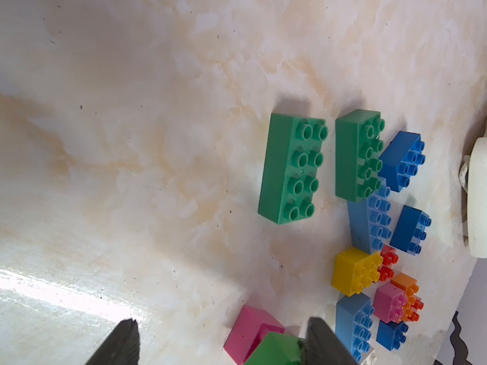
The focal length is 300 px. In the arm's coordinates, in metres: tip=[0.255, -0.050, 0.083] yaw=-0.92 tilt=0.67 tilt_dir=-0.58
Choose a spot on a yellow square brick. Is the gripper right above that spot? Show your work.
Yellow square brick: pixel (355, 270)
Going straight down, the gripper lands at: (132, 245)
Error right in the image ≈ 0.192 m
Error up in the image ≈ -0.077 m
Image right, in the arm's axes = (cos(yaw), sin(yaw)) = (cos(-0.92), sin(-0.92)) = (0.606, -0.796)
Image up, in the arm's axes = (-sin(yaw), cos(yaw)) = (0.796, 0.606)
Move = error right × image right + error up × image up = 0.192 × (0.606, -0.796) + (-0.077) × (0.796, 0.606) = (0.055, -0.199) m
New position = tip + move = (0.255, -0.050) + (0.055, -0.199) = (0.310, -0.249) m
Length of the move = √(0.055² + (-0.199)²) = 0.206 m
Lined up (within 0.02 m)? 0.206 ≥ 0.02, so no
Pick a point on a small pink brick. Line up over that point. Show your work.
Small pink brick: pixel (389, 302)
Going straight down, the gripper lands at: (132, 245)
Error right in the image ≈ 0.287 m
Error up in the image ≈ -0.154 m
Image right, in the arm's axes = (cos(yaw), sin(yaw)) = (cos(-0.92), sin(-0.92)) = (0.606, -0.796)
Image up, in the arm's axes = (-sin(yaw), cos(yaw)) = (0.796, 0.606)
Move = error right × image right + error up × image up = 0.287 × (0.606, -0.796) + (-0.154) × (0.796, 0.606) = (0.051, -0.322) m
New position = tip + move = (0.255, -0.050) + (0.051, -0.322) = (0.306, -0.372) m
Length of the move = √(0.051² + (-0.322)²) = 0.326 m
Lined up already (within 0.02 m)? 0.326 ≥ 0.02, so no
